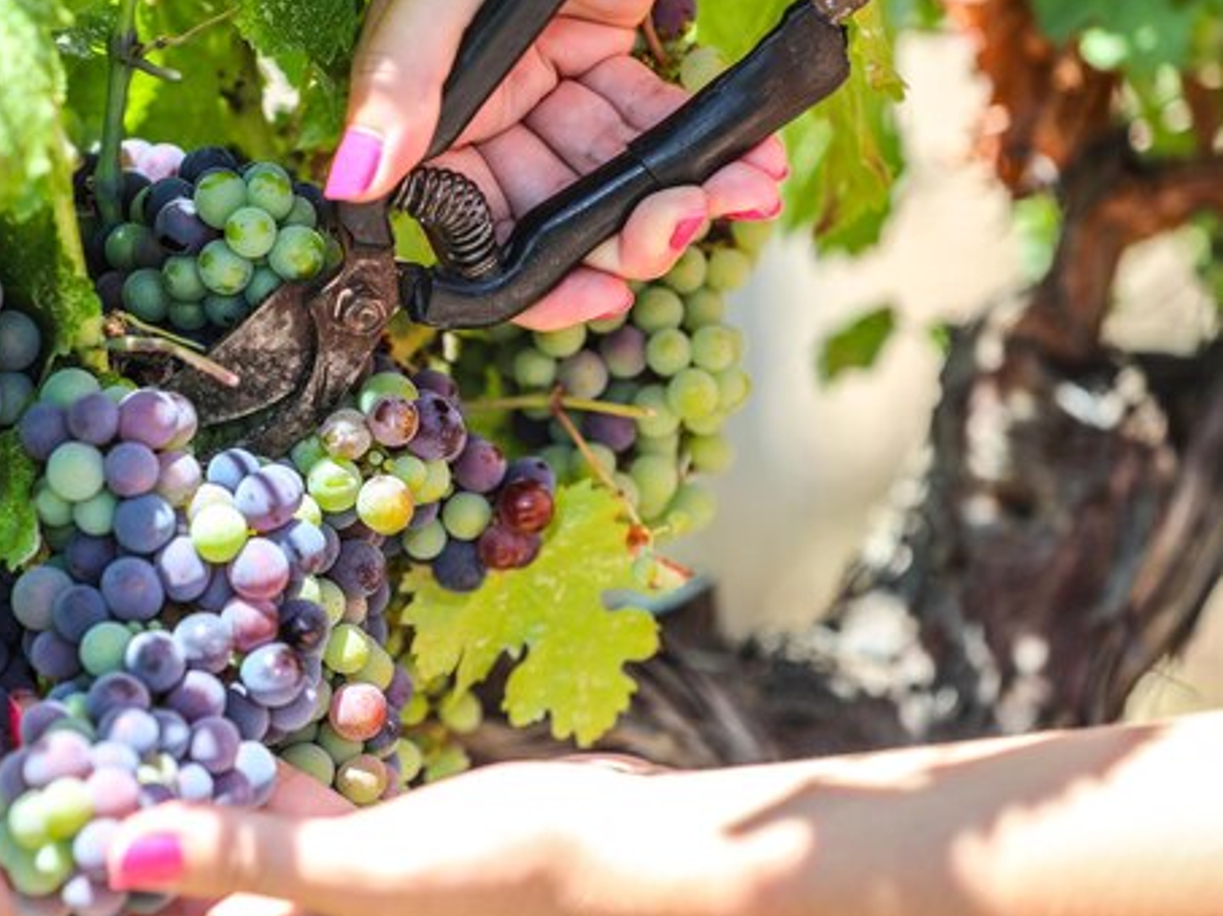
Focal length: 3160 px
the shear black handle located at (657, 160) camera distance: 77 cm
direct distance the shear black handle located at (657, 160)–the metal spring located at (452, 220): 5 cm
the pruning shears located at (552, 233) distance to camera: 77 cm
far object the green leaf located at (757, 4) vs the spot at pixel (452, 463): the green leaf located at (757, 4)
